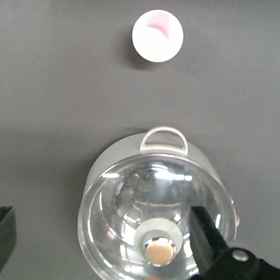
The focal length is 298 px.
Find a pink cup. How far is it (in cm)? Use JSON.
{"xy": [158, 34], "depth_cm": 52.1}
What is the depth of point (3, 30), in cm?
53.3
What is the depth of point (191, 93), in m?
0.545
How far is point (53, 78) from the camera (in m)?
0.546
